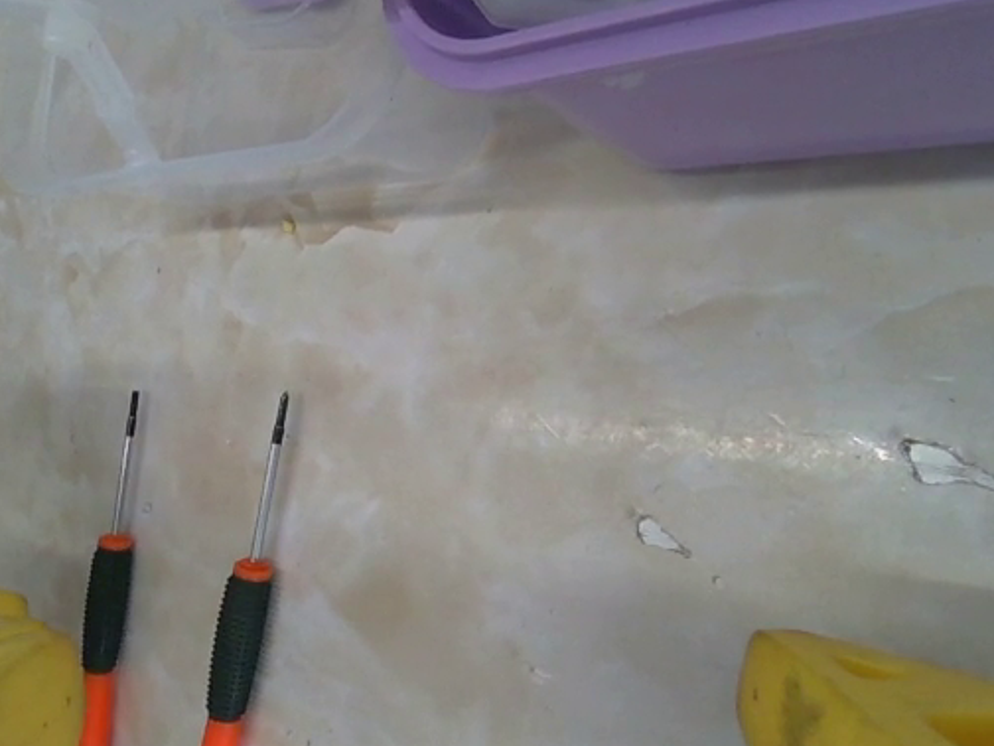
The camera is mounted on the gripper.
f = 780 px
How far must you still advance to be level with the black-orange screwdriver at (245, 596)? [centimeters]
10.3 centimeters ahead.
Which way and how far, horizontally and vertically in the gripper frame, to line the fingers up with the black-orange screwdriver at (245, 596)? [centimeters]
It's 4.6 centimeters to the left and 8.0 centimeters down in the gripper's frame.
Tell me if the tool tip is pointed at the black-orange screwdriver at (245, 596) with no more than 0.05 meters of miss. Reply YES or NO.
NO.
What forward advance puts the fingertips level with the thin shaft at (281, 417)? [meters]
0.129 meters ahead.
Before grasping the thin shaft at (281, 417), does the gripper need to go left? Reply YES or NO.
YES.
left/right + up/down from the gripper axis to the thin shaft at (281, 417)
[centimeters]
The alignment correction needed for the thin shaft at (281, 417) in the gripper frame is 3.6 centimeters to the left and 3.6 centimeters down.
